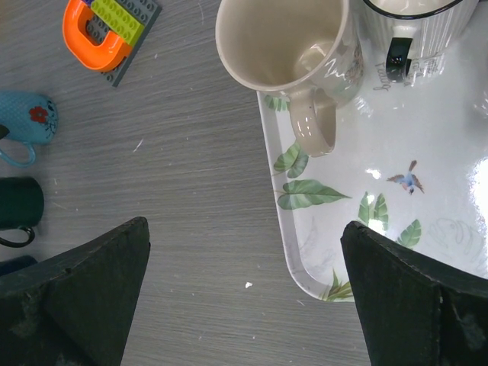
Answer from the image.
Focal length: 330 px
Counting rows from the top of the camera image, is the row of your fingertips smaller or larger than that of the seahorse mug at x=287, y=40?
larger
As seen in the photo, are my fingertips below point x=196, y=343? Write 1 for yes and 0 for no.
0
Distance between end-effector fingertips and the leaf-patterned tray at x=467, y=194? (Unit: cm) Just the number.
24.1
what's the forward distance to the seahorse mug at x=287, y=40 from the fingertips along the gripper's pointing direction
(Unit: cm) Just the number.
21.6
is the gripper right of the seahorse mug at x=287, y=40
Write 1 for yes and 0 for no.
0
